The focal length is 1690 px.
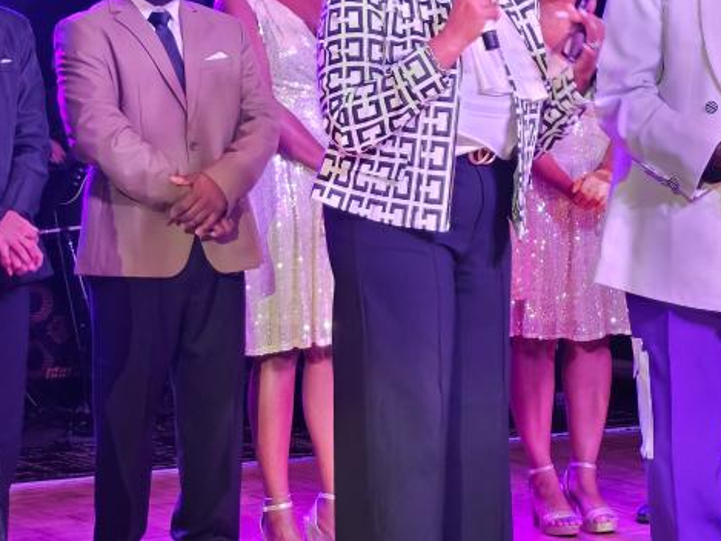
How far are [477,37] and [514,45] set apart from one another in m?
0.28

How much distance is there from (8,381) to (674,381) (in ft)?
4.99

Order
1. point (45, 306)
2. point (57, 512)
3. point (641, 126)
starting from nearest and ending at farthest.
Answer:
point (641, 126) < point (57, 512) < point (45, 306)

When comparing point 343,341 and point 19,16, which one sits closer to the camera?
point 343,341

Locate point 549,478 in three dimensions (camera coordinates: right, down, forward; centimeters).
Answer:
(56, 62, 513)

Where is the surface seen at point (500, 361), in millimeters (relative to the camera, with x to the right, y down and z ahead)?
(264, 173, 3231)

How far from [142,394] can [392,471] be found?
4.26 ft

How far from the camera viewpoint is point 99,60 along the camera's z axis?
4157 mm

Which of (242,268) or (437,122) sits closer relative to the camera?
(437,122)

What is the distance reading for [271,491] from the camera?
15.3 feet

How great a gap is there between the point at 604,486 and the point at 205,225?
2260 millimetres

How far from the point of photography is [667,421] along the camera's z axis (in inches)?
149

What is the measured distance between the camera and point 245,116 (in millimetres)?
4338

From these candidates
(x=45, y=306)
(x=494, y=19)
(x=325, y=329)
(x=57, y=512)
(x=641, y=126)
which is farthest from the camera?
(x=45, y=306)

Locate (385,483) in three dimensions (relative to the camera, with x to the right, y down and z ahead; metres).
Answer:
(0.04, 0.38, 3.01)

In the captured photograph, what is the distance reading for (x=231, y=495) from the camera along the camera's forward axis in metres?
4.30

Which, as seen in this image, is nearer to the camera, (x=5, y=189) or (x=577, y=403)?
(x=5, y=189)

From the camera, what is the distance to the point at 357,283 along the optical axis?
119 inches

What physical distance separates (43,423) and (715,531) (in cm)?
456

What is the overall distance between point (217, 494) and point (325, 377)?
0.61m

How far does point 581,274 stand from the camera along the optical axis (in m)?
5.12

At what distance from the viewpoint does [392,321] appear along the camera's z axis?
119 inches

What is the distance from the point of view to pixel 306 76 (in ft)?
15.3
